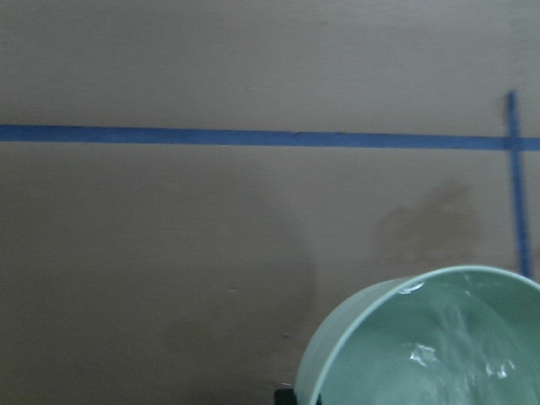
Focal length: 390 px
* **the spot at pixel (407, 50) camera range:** 27.9 cm.
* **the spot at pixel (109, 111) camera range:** 24.1 cm.
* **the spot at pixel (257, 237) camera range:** 25.2 cm.
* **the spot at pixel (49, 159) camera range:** 23.3 cm.
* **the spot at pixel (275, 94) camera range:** 26.0 cm.
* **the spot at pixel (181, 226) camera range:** 24.5 cm.
